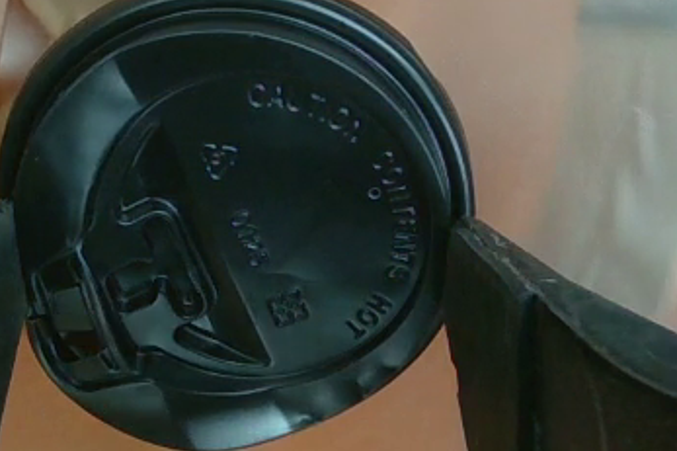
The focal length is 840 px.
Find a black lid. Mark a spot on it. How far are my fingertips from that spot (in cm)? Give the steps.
Where the fingertips would meet: pixel (233, 223), depth: about 14.9 cm
Black lid: pixel (237, 170), depth: about 13.7 cm
Ahead = object depth - fingertip depth = 13.7 - 14.9 = -1.2 cm
Right of the fingertips: about 0.1 cm
Down from the fingertips: about -1.0 cm
Straight-line distance = sqrt(ahead^2 + right^2 + down^2) = sqrt((-1.2)^2 + 0.1^2 + (-1.0)^2) = 1.6 cm
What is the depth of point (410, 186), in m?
0.13
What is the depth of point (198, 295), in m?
0.14
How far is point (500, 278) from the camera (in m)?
0.11
